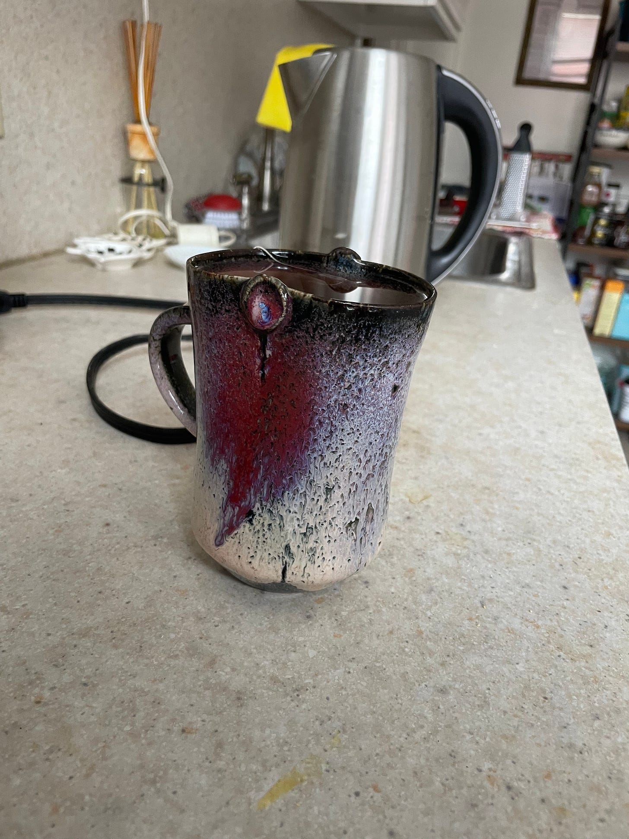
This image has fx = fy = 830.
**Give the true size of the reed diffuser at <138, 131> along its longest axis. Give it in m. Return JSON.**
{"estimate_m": 0.239}

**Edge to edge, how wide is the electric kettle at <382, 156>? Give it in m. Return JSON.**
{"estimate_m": 0.201}

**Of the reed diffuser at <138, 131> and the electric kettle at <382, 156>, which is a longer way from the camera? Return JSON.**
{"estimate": "reed diffuser"}

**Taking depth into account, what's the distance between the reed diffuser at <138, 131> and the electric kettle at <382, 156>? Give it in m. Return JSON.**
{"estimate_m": 0.346}

